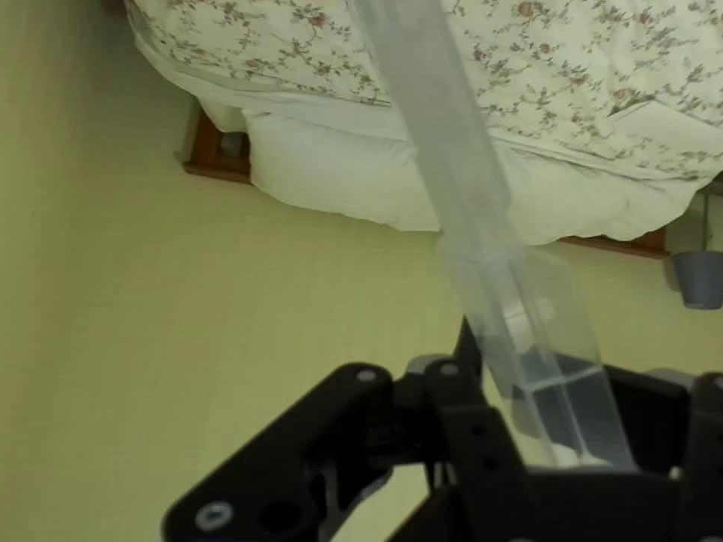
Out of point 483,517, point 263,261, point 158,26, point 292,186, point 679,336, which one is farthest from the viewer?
point 679,336

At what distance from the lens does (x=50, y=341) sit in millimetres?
1672

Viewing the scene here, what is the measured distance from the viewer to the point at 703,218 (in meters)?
2.13

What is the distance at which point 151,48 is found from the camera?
1.38 meters

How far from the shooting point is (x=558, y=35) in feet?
3.49

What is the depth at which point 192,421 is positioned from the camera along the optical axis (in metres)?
1.78

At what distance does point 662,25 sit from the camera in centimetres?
99.7

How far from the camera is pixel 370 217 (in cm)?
174.7

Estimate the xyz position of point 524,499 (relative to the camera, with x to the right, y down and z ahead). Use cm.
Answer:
(2.3, 3.2, 7.6)

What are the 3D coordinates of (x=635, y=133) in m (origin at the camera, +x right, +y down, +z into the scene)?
(0.698, -0.351, 1.374)

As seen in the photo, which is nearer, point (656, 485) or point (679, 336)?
point (656, 485)

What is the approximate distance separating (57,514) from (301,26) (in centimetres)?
153.4

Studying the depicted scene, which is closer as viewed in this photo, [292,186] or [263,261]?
[292,186]

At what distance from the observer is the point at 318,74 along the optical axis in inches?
51.86

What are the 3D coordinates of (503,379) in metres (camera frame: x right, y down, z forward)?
(0.031, 0.024, 0.119)

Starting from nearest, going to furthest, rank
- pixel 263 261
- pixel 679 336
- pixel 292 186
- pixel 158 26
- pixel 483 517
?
pixel 483 517 < pixel 158 26 < pixel 292 186 < pixel 263 261 < pixel 679 336

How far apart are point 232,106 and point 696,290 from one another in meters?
1.80

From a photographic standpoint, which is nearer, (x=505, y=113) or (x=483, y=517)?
(x=483, y=517)

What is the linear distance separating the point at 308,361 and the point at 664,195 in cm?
124.2

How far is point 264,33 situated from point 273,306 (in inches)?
36.28

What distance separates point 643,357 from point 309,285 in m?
1.31

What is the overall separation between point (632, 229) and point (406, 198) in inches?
30.23

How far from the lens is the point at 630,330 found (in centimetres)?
207.5
